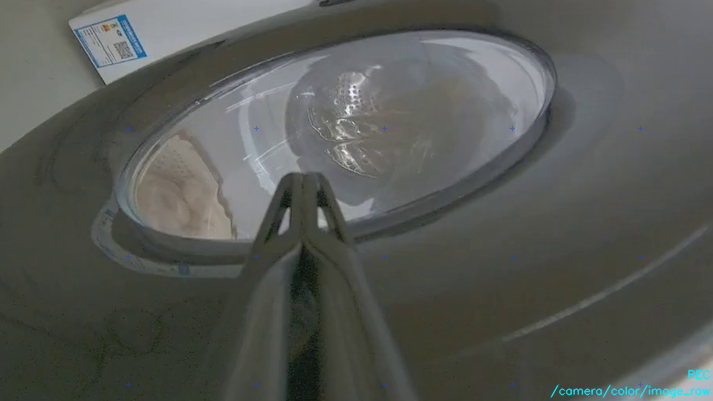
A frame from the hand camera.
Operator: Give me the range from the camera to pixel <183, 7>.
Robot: Depth: 510 millimeters.
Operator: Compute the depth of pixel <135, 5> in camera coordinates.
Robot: The camera is 523 millimeters from pixel <135, 5>.
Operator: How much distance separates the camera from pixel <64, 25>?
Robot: 534 millimeters.
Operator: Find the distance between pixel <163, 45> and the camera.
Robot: 549 millimeters or so.
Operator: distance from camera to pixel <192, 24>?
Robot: Around 519 millimeters.
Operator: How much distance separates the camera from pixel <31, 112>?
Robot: Approximately 496 millimeters.
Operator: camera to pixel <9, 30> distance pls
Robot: Roughly 457 millimeters.
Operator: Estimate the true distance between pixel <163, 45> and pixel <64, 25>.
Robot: It comes to 171 millimeters.
